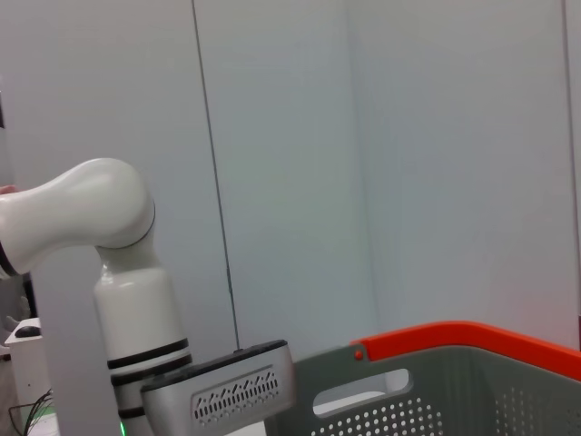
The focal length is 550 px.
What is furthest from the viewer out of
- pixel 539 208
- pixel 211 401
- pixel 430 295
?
pixel 430 295

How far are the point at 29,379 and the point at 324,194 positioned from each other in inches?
63.86

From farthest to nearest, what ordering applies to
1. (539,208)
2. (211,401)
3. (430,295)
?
(430,295) → (539,208) → (211,401)

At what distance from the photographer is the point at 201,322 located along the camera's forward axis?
0.81 meters

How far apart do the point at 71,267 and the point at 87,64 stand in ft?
0.88

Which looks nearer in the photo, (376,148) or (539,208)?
(539,208)

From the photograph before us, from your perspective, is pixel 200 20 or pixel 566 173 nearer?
pixel 566 173

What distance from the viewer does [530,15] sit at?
1.649ft

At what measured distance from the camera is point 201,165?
776mm

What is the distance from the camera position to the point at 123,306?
0.46m

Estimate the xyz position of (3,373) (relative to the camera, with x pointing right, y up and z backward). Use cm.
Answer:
(-157.9, -82.0, -299.0)

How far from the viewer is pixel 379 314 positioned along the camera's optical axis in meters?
0.88

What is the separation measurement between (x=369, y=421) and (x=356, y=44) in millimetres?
498

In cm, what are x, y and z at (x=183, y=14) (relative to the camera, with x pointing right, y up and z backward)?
(-14.8, 27.5, -73.3)

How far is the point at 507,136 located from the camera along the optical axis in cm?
55.3

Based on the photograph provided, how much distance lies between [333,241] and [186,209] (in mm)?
232

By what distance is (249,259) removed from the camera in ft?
2.69

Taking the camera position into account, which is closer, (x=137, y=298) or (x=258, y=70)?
(x=137, y=298)

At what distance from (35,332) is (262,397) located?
181.2 cm

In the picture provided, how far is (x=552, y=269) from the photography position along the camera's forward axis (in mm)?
524

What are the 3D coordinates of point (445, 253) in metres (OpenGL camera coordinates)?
(0.186, -0.040, -0.687)

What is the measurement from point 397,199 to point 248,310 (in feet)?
0.91

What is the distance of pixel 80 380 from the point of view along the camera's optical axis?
77.3cm
